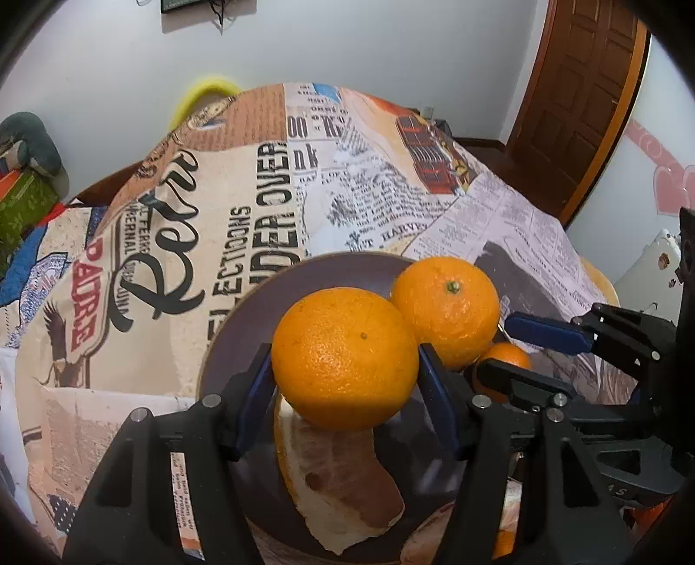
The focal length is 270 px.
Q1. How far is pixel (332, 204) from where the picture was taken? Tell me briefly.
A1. Somewhere near 26.9cm.

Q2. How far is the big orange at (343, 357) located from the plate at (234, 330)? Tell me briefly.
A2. 8.3cm or so.

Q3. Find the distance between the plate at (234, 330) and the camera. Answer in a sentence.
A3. I'd say 14.3cm.

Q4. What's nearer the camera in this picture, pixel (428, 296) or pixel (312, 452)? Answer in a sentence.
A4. Pixel (312, 452) is in front.

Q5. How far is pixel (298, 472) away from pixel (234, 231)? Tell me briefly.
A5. 22.1cm or so.

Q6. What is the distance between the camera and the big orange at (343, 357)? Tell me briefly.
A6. Looks like 9.0cm.

